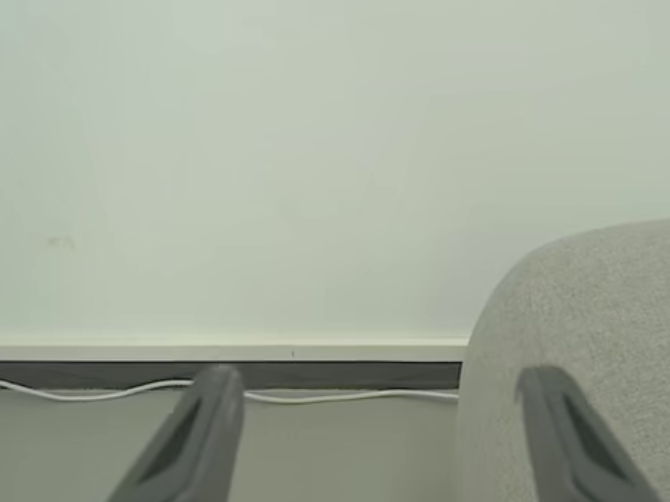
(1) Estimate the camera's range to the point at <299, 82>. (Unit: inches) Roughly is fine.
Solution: 26 in.
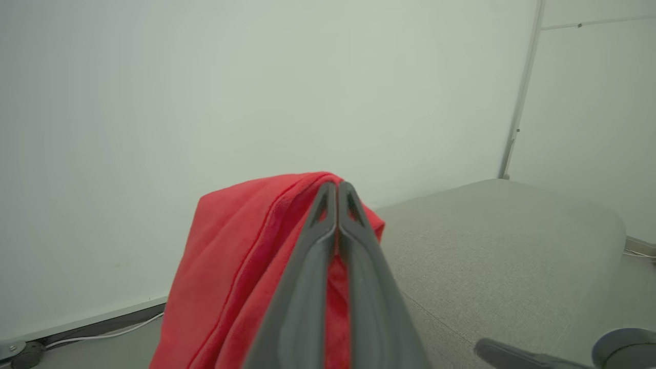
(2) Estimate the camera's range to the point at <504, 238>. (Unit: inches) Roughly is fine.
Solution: 23 in.
